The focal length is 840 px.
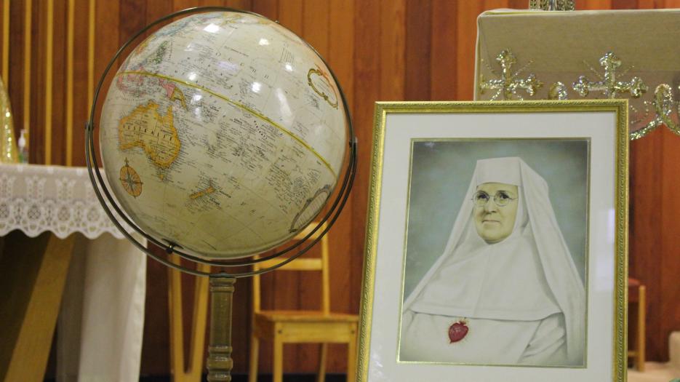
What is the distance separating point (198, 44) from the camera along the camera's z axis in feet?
5.13

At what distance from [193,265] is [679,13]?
3.22 meters

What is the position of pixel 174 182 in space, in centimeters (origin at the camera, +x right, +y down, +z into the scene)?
(-30, -1, 152)

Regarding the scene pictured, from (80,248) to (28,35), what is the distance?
5.22 ft

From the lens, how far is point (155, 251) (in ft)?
14.8

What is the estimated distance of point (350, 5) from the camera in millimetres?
4922

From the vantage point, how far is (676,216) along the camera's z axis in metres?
5.06

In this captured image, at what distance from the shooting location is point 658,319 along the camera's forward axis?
5043 mm

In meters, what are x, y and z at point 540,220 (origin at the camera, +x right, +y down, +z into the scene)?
(0.43, 0.06, 1.82)

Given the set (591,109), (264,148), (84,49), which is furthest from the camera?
(84,49)

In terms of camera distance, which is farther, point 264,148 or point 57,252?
point 57,252

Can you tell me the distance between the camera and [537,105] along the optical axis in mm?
1865

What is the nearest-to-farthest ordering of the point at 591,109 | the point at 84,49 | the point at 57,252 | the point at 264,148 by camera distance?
the point at 264,148
the point at 591,109
the point at 57,252
the point at 84,49

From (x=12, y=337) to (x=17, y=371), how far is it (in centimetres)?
16

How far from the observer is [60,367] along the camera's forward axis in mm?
3785

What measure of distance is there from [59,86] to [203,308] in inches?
63.6

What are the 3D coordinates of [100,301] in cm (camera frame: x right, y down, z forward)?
(-95, 44, 331)

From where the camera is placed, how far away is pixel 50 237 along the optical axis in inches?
126

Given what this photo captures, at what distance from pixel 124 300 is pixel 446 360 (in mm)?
1868

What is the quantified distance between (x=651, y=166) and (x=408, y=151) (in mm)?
3592

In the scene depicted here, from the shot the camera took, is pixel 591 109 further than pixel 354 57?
No

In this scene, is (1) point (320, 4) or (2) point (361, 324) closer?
(2) point (361, 324)

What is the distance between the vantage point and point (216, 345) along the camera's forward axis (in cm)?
171
